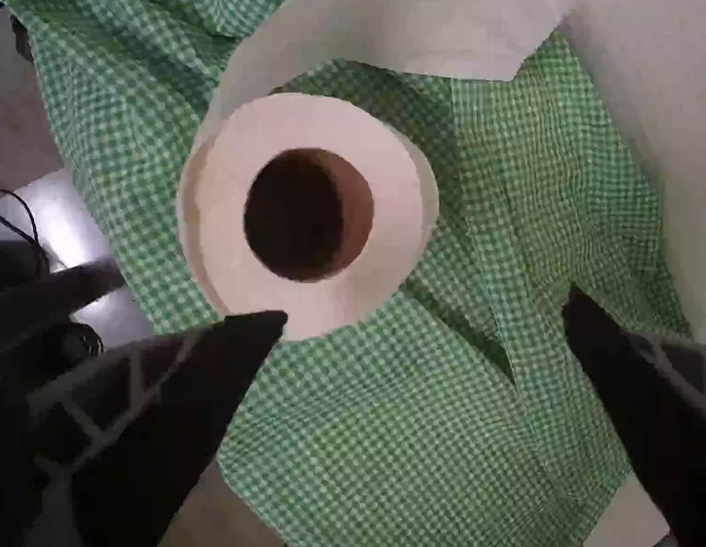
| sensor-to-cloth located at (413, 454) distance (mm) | 308 |
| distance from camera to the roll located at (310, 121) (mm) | 155 |
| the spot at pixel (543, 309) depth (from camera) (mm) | 291 |
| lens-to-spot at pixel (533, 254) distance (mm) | 294 |
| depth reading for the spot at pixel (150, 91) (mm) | 213 |
